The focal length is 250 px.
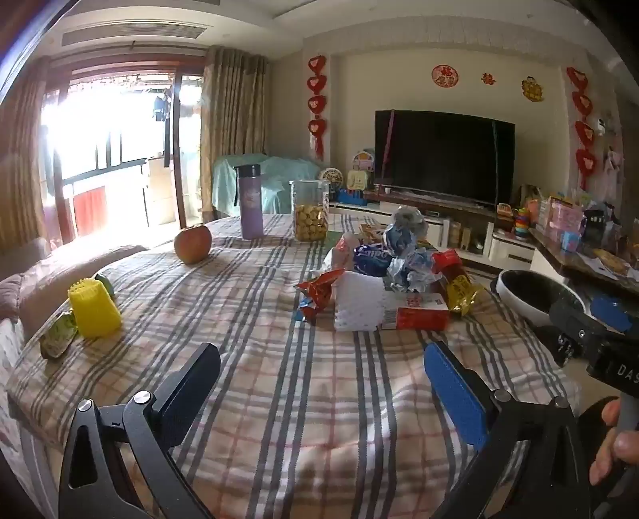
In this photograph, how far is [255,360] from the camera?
0.273m

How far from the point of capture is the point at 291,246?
0.567 meters

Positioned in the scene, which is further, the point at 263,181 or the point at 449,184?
the point at 263,181

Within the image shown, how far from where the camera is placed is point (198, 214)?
7.382ft

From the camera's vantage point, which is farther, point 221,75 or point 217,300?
point 221,75

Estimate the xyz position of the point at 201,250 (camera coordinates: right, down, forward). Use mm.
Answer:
(-256, -52, 470)

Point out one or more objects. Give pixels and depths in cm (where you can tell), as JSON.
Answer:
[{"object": "yellow ribbed plastic cup", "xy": [94, 308]}, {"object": "purple flask", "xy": [251, 202], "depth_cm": 56.6}, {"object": "table", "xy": [304, 403], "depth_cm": 22.0}, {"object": "clear biscuit jar", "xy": [310, 210]}, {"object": "apple", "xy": [193, 244], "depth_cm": 45.4}]

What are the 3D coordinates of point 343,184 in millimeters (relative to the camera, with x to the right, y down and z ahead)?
(188, -853, 2196)

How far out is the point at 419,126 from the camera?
160.1 centimetres

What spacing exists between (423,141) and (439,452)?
2.036 metres

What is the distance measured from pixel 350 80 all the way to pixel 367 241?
7.627 feet

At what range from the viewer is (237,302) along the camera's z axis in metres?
0.377

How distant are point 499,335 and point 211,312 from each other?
1.473 feet

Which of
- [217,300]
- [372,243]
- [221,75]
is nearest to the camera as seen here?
[217,300]

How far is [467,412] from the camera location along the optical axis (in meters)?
0.068

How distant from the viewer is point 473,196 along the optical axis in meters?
1.571

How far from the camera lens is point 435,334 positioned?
0.315 meters

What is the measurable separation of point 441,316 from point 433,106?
2.137m
